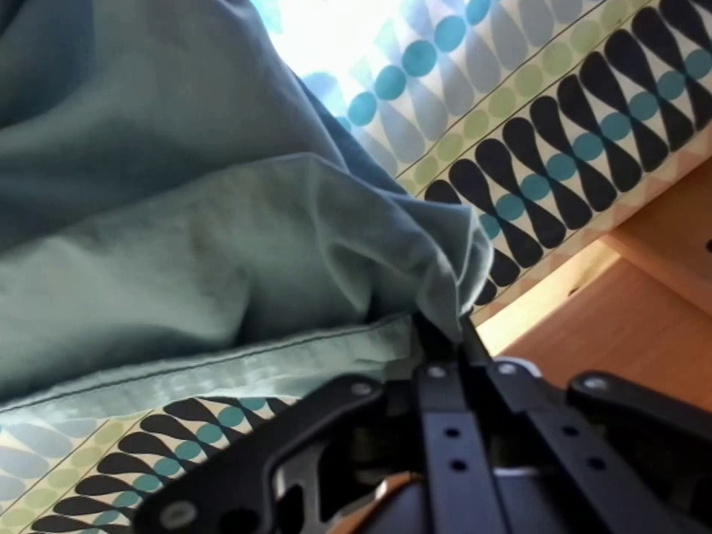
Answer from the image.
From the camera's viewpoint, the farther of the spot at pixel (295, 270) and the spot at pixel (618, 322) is the spot at pixel (618, 322).
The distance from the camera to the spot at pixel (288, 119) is 18 cm.
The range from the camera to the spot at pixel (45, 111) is 20 cm.
